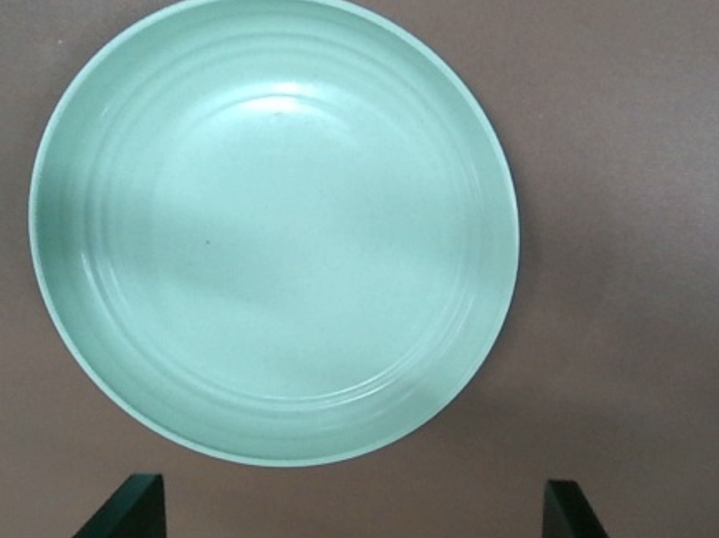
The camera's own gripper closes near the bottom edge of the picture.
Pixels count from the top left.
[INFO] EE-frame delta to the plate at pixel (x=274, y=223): Left 4.3 cm / up 7.3 cm / forward 12.5 cm
